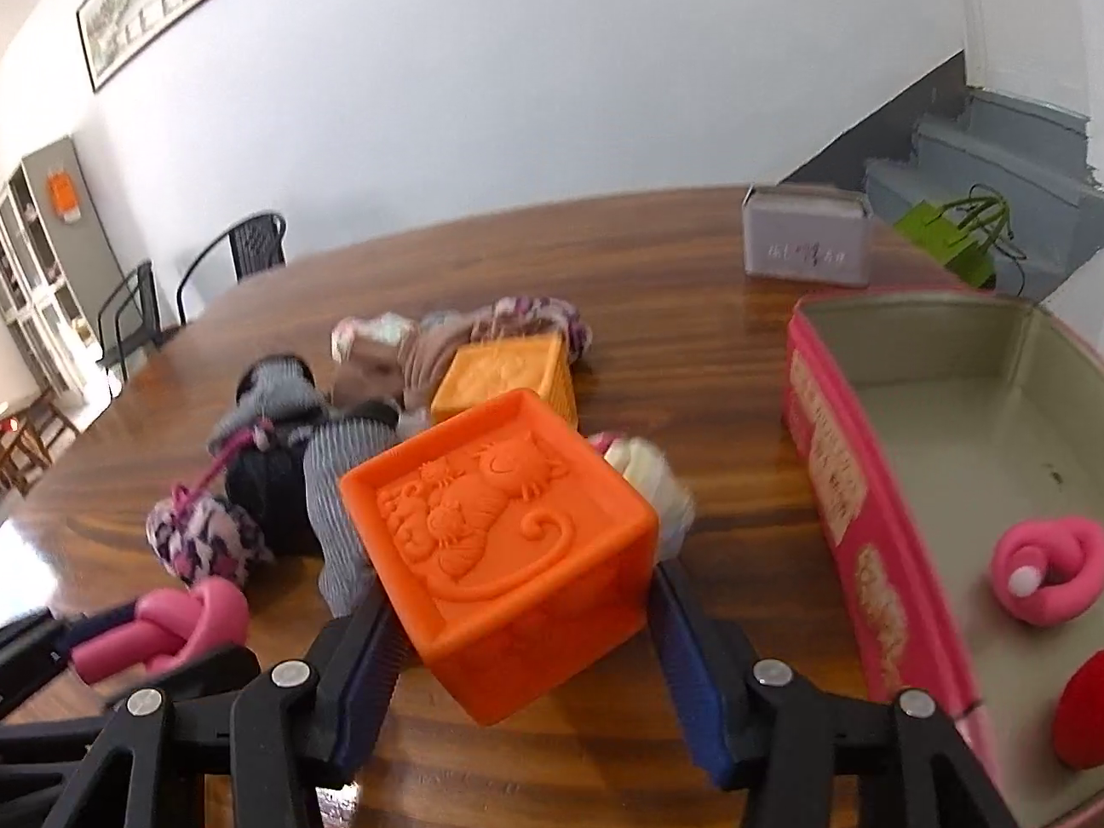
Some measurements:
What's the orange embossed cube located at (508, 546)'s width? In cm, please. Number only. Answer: 5.0
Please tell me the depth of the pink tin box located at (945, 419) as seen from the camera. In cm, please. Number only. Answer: 21.3
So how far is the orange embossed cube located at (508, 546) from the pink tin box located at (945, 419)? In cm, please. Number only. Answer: 25.4
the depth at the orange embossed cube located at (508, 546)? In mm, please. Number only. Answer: 99
